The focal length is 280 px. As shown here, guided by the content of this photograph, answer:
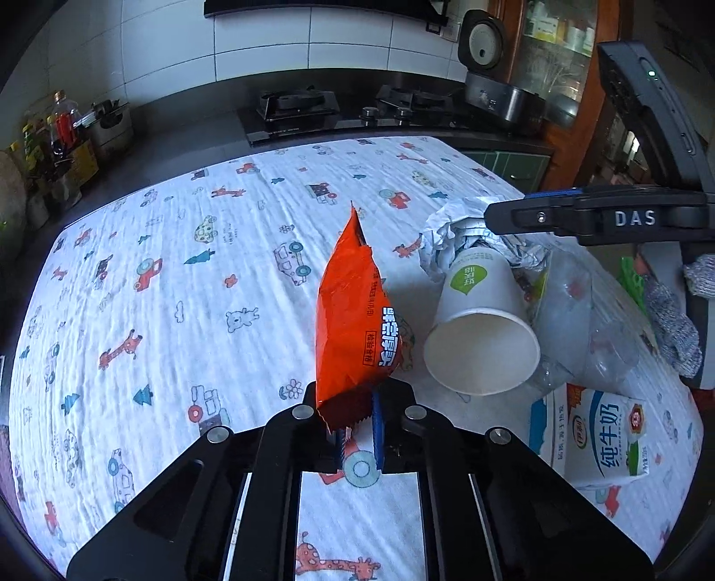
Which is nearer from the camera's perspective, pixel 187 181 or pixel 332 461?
pixel 332 461

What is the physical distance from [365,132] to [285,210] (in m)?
0.369

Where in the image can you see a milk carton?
(599, 438)

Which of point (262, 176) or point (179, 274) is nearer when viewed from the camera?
point (179, 274)

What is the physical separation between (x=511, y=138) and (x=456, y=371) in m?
0.930

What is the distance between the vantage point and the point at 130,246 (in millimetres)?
237

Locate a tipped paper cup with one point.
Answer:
(483, 330)

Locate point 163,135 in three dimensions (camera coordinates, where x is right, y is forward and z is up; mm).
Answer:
(-589, 575, 460)

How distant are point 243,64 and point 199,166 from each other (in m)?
0.586

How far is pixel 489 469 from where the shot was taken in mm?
55

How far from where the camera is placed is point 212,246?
9.47 inches

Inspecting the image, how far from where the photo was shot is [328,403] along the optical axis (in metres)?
0.075

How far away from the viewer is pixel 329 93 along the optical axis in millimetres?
604

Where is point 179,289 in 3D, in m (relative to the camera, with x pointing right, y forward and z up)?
(-0.156, 0.203, 0.000)

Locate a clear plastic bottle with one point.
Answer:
[576,322]

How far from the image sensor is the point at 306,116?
60.9cm

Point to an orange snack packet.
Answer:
(352,322)

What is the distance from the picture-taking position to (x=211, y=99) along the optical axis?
652mm

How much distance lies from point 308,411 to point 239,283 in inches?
6.44

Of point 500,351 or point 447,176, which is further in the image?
point 447,176

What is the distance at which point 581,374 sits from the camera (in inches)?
5.69
